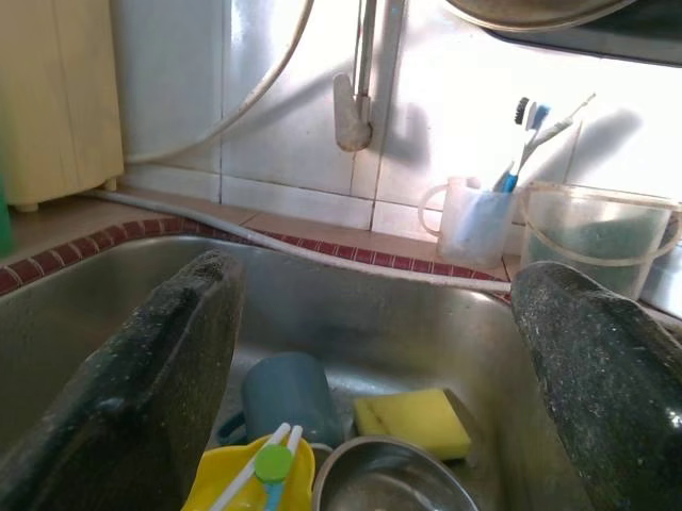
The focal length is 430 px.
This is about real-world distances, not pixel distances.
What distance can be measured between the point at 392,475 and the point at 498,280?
193 mm

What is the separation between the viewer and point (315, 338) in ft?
1.485

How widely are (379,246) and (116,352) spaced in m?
0.400

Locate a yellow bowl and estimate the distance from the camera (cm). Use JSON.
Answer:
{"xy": [247, 487], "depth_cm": 26.5}

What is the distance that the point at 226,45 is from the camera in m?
0.462

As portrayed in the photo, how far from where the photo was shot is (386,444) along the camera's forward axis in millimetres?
334

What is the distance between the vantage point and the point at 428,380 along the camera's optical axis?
0.436 meters

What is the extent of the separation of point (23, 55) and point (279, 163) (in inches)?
9.62

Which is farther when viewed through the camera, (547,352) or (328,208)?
(328,208)

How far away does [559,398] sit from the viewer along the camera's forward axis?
0.081 metres

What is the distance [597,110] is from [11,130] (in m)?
0.520

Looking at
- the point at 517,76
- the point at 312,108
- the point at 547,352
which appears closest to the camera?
the point at 547,352

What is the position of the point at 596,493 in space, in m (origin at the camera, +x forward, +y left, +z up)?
(0.070, -0.042, -0.040)

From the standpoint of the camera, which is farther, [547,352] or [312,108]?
[312,108]

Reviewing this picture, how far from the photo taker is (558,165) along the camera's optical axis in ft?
1.421

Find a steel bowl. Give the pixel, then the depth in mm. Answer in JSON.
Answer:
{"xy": [388, 484], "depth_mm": 331}

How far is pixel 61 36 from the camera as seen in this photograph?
0.388 meters

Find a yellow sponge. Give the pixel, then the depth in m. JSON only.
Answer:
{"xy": [410, 422], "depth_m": 0.397}

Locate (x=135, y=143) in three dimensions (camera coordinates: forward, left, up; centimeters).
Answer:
(51.8, 24.9, 12.9)

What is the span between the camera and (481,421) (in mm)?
391

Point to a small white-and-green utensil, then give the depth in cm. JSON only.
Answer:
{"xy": [273, 460], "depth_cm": 27.9}
